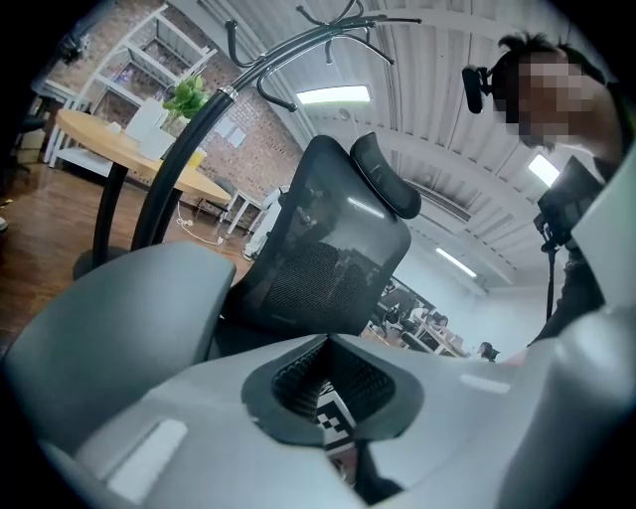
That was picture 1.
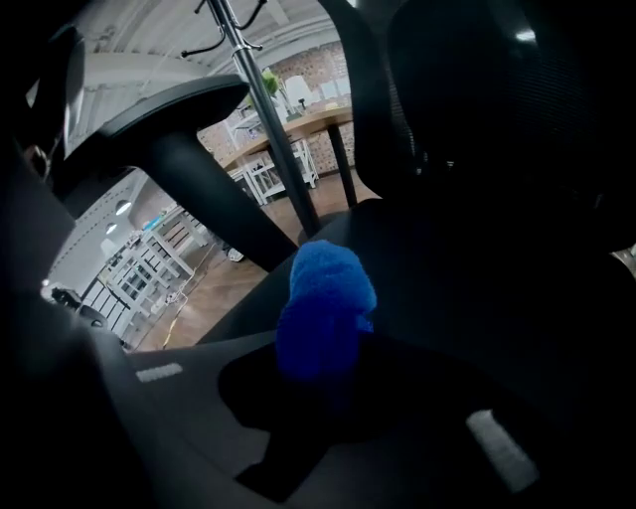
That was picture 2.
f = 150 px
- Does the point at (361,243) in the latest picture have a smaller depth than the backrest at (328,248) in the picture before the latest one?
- yes
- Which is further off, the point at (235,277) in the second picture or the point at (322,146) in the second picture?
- the point at (322,146) in the second picture
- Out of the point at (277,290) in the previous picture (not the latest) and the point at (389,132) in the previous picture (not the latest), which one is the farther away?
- the point at (389,132) in the previous picture (not the latest)
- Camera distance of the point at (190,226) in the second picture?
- 1.93 meters
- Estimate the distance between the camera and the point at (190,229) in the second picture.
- 1.94 meters
